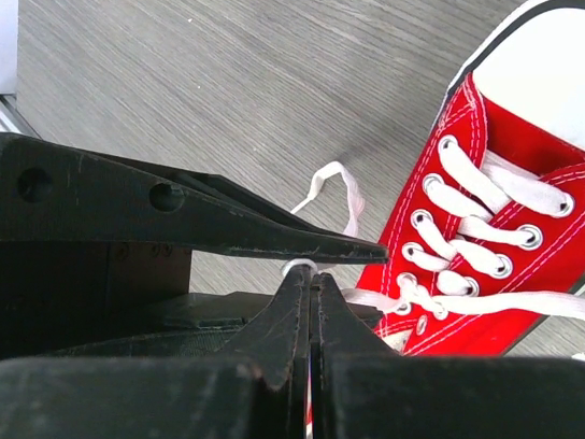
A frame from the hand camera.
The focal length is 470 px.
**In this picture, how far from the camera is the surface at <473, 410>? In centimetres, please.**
3.1 centimetres

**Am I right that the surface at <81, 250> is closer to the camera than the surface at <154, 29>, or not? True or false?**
true

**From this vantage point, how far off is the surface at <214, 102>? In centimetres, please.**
33.1 centimetres

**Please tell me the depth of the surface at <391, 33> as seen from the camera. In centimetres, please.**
23.2 centimetres

